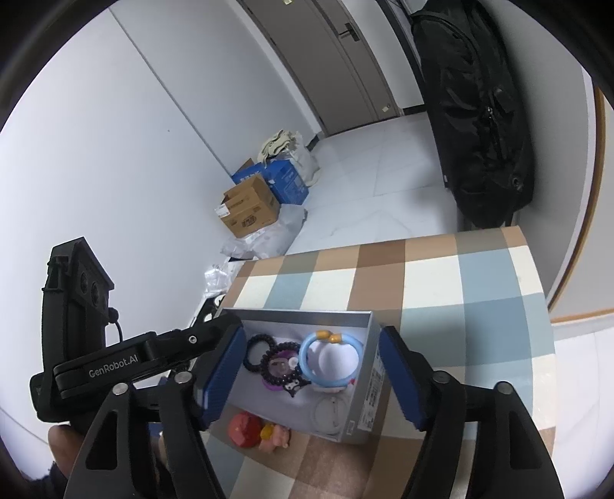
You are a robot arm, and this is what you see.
Farther one, the spot at 449,117 or the spot at 210,195?

the spot at 210,195

From the camera, how far is the spot at 210,86 in mm?

1117 mm

From the camera, how far is the spot at 409,157 in mm?

1264 mm

How distant is the spot at 210,195 from the spot at 409,157 in mm?

1193 mm

Could you estimate how far the spot at 363,439 is from the camera in mm?

145 mm

Is the distance from the camera to the spot at 262,196 greater than the distance to the spot at 418,389? Return a boolean.

true

